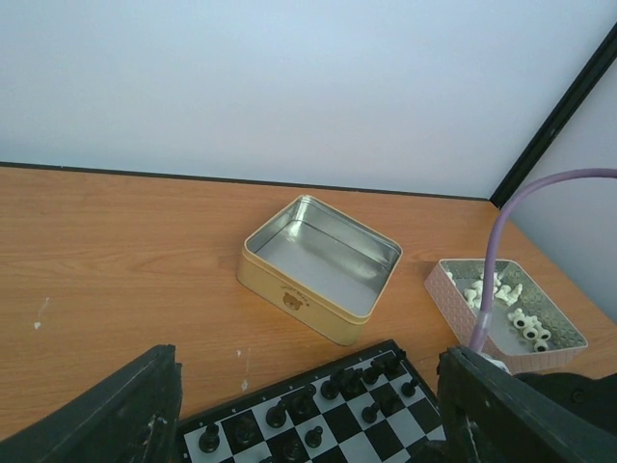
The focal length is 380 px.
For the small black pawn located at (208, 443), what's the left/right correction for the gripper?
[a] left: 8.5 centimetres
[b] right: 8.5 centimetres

a

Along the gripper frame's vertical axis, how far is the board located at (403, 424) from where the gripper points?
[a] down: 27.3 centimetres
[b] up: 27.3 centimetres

a

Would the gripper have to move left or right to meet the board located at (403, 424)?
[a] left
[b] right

b

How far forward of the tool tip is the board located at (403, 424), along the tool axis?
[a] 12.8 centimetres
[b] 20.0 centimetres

b

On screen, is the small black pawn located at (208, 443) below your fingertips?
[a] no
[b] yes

b

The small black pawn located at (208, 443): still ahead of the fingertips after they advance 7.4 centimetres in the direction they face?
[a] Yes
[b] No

a

